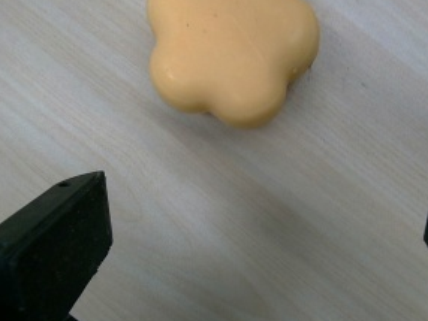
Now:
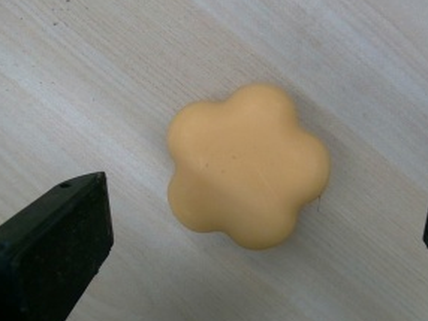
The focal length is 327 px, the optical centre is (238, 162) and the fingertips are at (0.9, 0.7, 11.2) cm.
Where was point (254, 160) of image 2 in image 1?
[236, 18]
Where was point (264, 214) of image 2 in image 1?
[249, 77]
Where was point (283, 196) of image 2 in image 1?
[269, 56]
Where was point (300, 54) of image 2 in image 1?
out of view
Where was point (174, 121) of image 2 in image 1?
out of view
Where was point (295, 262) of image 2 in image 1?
[289, 159]
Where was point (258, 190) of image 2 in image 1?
[242, 50]
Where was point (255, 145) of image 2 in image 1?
[236, 2]
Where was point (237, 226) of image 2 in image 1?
[222, 93]
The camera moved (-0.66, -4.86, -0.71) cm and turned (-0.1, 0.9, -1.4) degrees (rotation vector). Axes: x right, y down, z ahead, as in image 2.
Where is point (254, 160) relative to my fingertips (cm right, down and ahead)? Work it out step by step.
Same point in image 1: (236, 18)
Lens distortion: small
With the camera's turn undone = (236, 18) rotated by (0.1, -0.9, 1.4) degrees = (234, 17)
Shift in y = 17 - 160 = -143 px
Pixels from centre = 17 - 162 = -145 px
Depth = (focal length * move down - pixels from centre * move ahead) / shift = (327 * (-4.86) - (-145) * (-0.71)) / (-143) = (-1589.22 - 102.95) / (-143) = -1692.17 / (-143) = 11.8 cm
Right of the camera = (x - centre x) * depth / focal length = (254 - 238) * 11.8 / 327 = 0.6 cm
Down from the camera = (y - centre y) * depth / focal length = (160 - 162) * 11.8 / 327 = -0.1 cm
Offset = (right, down, depth) - fingertips = (0.6, -0.1, 11.8) - (0.9, 0.7, 11.2) = (-0.3, -0.8, 0.6) cm
Between the fingers? maybe
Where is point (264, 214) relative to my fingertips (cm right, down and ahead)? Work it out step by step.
Same point in image 1: (249, 77)
Lens distortion: small
With the camera's turn undone = (249, 77) rotated by (0.1, -0.9, 1.4) degrees = (246, 77)
Shift in y = 77 - 214 = -137 px
Pixels from centre = 77 - 162 = -85 px
Depth = (focal length * move down - pixels from centre * move ahead) / shift = (327 * (-4.86) - (-85) * (-0.71)) / (-137) = (-1589.22 - 60.35) / (-137) = -1649.57 / (-137) = 12.0 cm
Right of the camera = (x - centre x) * depth / focal length = (264 - 238) * 12.0 / 327 = 1.0 cm
Down from the camera = (y - centre y) * depth / focal length = (214 - 162) * 12.0 / 327 = 1.9 cm
Offset = (right, down, depth) - fingertips = (1.0, 1.9, 12.0) - (0.9, 0.7, 11.2) = (0.1, 1.2, 0.8) cm
Between the fingers? maybe
